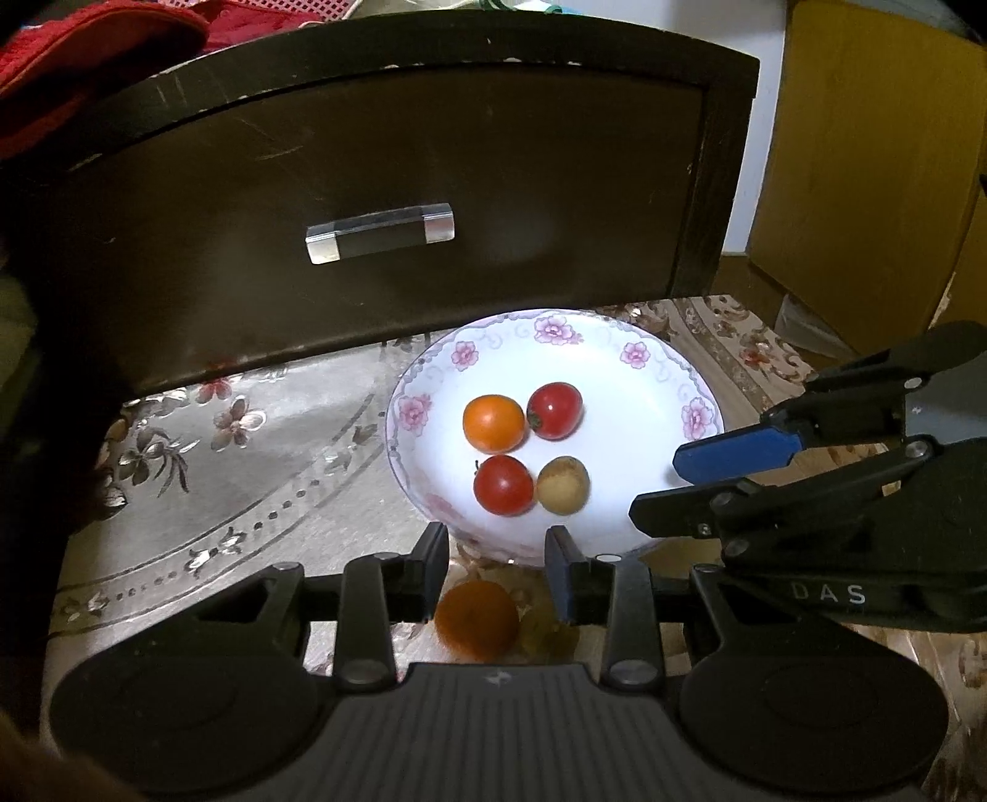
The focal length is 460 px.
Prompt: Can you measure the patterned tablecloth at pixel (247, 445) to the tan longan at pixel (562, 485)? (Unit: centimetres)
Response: 19.6 centimetres

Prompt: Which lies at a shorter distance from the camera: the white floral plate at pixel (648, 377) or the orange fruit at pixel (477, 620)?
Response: the orange fruit

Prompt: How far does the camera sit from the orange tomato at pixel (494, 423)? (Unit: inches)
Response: 9.3 inches

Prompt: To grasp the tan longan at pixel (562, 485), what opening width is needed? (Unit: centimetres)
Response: 2.8 centimetres

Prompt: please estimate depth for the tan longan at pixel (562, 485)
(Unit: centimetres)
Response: 21.2 centimetres

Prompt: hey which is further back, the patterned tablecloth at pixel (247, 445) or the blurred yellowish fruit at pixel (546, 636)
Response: the patterned tablecloth

